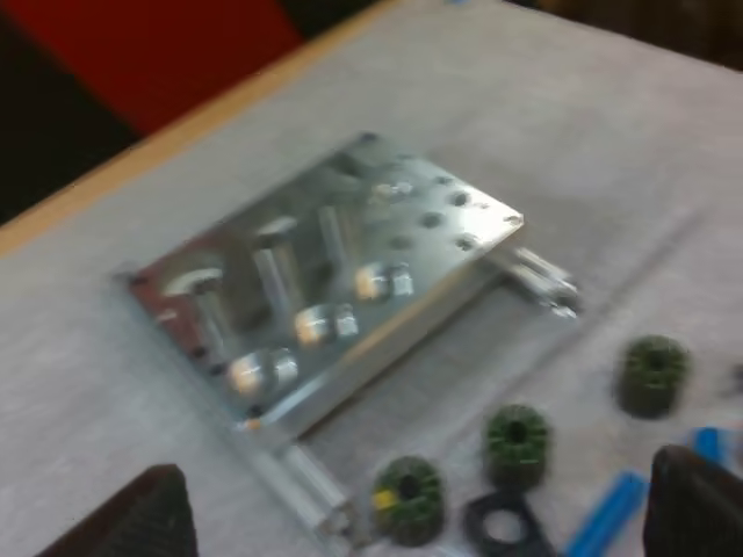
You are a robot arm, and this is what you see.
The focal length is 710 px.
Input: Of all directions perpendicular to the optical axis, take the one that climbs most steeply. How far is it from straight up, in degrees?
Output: 46
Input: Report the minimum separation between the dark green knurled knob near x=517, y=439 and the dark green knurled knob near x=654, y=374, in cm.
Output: 5.7
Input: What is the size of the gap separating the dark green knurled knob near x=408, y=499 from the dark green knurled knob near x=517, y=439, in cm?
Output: 3.1
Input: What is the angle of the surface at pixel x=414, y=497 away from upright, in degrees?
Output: 90
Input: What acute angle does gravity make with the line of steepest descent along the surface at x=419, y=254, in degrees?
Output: 89
